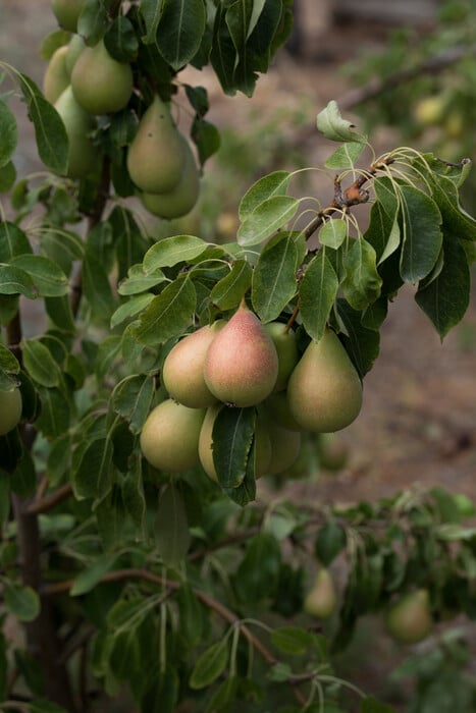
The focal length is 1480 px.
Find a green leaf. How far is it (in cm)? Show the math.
Position in the image: (446, 288)
Edge pixels: (439, 335), (457, 237)
Size in pixels = √((457 − 439)² + (335 − 237)²) = 100 px
Physical size ≈ 8.1 cm
Distance = focal length × physical size ÷ size in pixels = 1480 × 8.1 ÷ 100 = 119.9 cm
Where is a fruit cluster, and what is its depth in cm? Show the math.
Position in the image: (249, 383)
Edge pixels: (147, 418), (355, 369)
Size in pixels = √((355 − 147)² + (418 − 369)²) = 214 px
Physical size ≈ 17.4 cm
Distance = focal length × physical size ÷ size in pixels = 1480 × 17.4 ÷ 214 = 120.3 cm
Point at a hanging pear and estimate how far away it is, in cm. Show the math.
Position in the image: (324, 387)
Edge pixels: (322, 432), (327, 329)
Size in pixels = √((327 − 322)² + (432 − 329)²) = 103 px
Physical size ≈ 8.3 cm
Distance = focal length × physical size ÷ size in pixels = 1480 × 8.3 ÷ 103 = 119.3 cm
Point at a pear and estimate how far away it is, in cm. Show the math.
Position in the image: (242, 361)
Edge pixels: (238, 405), (244, 303)
Size in pixels = √((244 − 238)² + (405 − 303)²) = 102 px
Physical size ≈ 8.1 cm
Distance = focal length × physical size ÷ size in pixels = 1480 × 8.1 ÷ 102 = 117.5 cm
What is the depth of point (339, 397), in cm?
120.0
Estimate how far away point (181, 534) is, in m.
1.44
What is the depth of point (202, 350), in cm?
120.4
